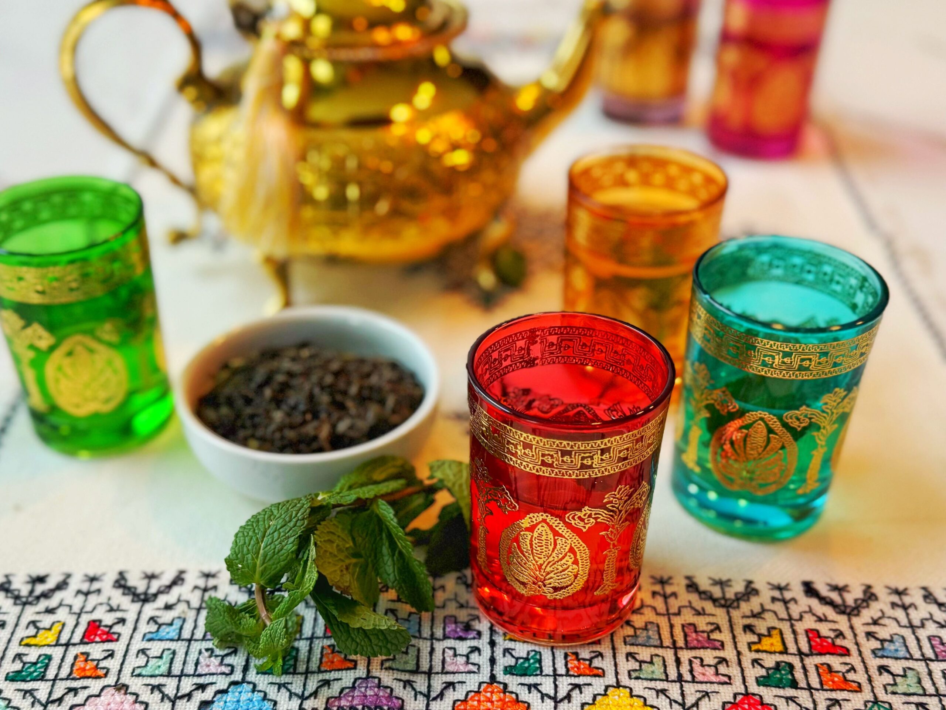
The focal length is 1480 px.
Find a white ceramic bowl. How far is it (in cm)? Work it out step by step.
Pixel: (306, 465)
Endpoints: (191, 444), (429, 351)
Size in pixels = sqrt((429 - 191)^2 + (444 - 351)^2) = 256 px
True size: about 7.9 cm
Depth = focal length * true size / size in pixels = 1480 * 7.9 / 256 = 45.7 cm
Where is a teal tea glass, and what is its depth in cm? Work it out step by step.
Pixel: (772, 381)
Endpoints: (738, 532), (803, 239)
Size in pixels = sqrt((803 - 738)^2 + (532 - 239)^2) = 300 px
True size: about 8.6 cm
Depth = focal length * true size / size in pixels = 1480 * 8.6 / 300 = 42.4 cm
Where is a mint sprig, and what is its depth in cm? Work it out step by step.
Pixel: (343, 560)
Endpoints: (208, 632), (467, 490)
Size in pixels = sqrt((467 - 208)^2 + (632 - 490)^2) = 295 px
True size: about 8.0 cm
Depth = focal length * true size / size in pixels = 1480 * 8.0 / 295 = 40.1 cm
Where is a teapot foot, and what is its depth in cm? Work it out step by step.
Pixel: (278, 281)
Endpoints: (274, 257), (280, 310)
Size in pixels = sqrt((280 - 274)^2 + (310 - 257)^2) = 53 px
True size: about 1.9 cm
Depth = focal length * true size / size in pixels = 1480 * 1.9 / 53 = 53.1 cm
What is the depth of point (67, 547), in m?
0.440
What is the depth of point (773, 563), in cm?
43.3
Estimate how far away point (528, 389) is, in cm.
41.7
